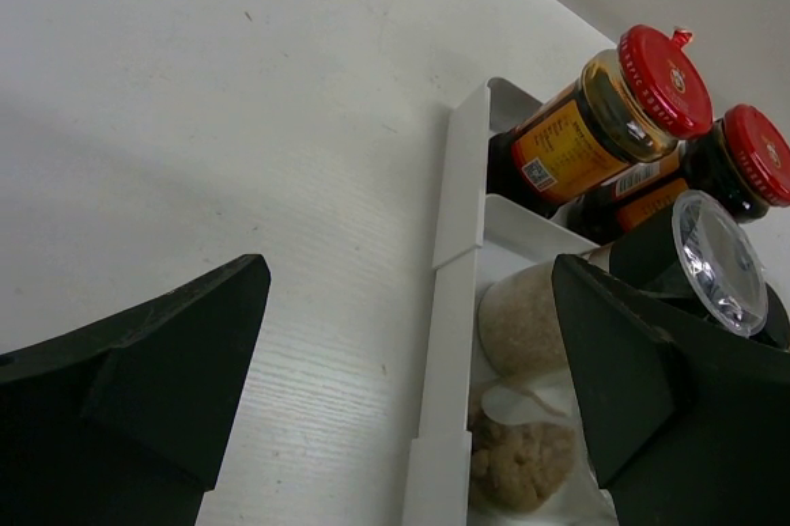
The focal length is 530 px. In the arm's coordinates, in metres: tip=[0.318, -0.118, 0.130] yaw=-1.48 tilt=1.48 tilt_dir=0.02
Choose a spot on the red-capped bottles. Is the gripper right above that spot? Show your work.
Red-capped bottles: at (639, 98)
Where the gripper would land: (263, 365)
Offset right in the image: about 0.117 m
Offset up in the image: about 0.114 m
Image right, in the arm's axes = (cos(yaw), sin(yaw)) = (cos(-1.48), sin(-1.48)) = (0.091, -0.996)
Image up, in the arm's axes = (-sin(yaw), cos(yaw)) = (0.996, 0.091)
Move = offset right * image right + offset up * image up = 0.117 * (0.091, -0.996) + 0.114 * (0.996, 0.091) = (0.124, -0.106) m
New position = tip + move = (0.318, -0.118) + (0.124, -0.106) = (0.442, -0.224) m
Length of the move = sqrt(0.124^2 + (-0.106)^2) = 0.163 m
Lined up (within 0.02 m)? 0.163 >= 0.02, so no
